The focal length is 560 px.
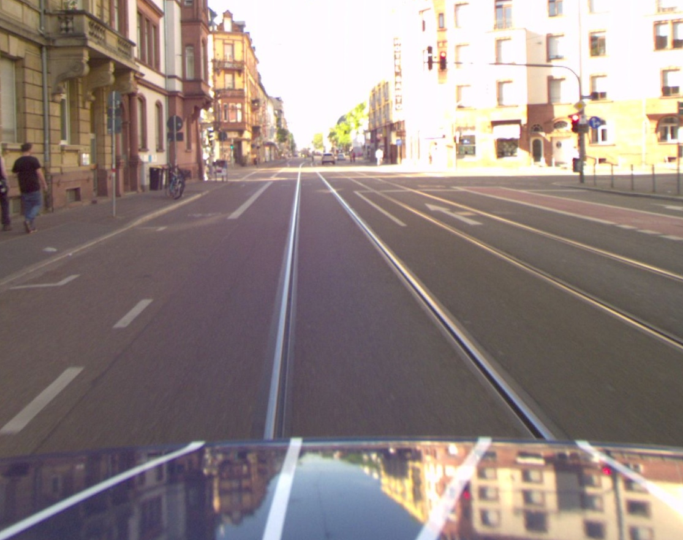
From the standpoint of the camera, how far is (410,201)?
17789 millimetres

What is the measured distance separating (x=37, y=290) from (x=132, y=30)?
17.2m

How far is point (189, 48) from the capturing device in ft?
92.2

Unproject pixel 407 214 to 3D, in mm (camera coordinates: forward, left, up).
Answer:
(14515, -1636, 1464)

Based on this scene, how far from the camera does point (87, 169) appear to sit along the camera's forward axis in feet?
54.2

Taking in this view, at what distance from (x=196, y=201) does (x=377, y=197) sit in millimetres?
6632

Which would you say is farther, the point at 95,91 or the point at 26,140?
the point at 95,91

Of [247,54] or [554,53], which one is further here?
[247,54]

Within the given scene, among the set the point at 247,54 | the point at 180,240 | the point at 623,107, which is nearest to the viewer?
the point at 180,240

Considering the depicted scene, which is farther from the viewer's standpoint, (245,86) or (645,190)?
(245,86)

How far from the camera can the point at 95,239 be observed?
36.9 feet

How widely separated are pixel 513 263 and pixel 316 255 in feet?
9.81

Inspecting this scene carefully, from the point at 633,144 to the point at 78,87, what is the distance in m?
42.2

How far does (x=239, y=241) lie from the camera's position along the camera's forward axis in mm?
10864

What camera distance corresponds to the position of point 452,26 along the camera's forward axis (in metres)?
46.4

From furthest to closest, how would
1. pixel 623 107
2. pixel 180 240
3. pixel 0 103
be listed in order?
pixel 623 107 > pixel 0 103 > pixel 180 240

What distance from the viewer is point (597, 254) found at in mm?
9038

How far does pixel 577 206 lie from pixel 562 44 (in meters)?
34.1

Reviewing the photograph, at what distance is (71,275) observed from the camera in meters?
8.30

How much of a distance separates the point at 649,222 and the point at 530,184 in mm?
14405

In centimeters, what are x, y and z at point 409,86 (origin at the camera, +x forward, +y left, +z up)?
(5553, -682, 1882)

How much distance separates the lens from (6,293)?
7319 millimetres

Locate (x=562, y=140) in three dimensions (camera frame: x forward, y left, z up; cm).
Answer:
(4617, -1792, 1071)
